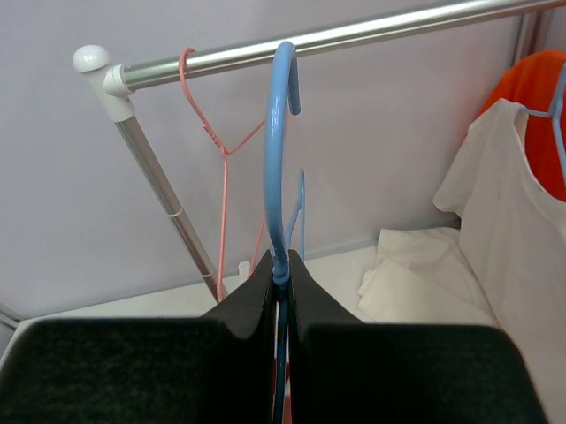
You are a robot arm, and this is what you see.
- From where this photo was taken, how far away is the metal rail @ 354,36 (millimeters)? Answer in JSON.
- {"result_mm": 262}
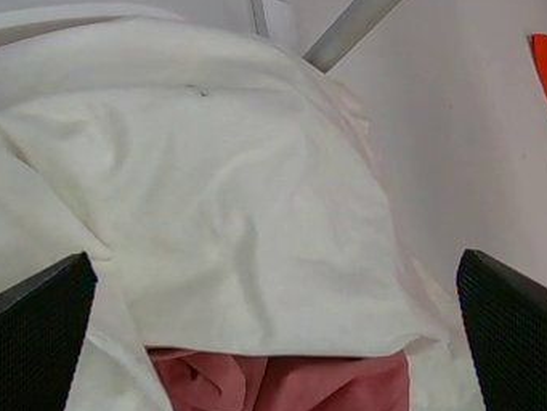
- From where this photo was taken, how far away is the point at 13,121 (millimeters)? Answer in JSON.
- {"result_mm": 319}
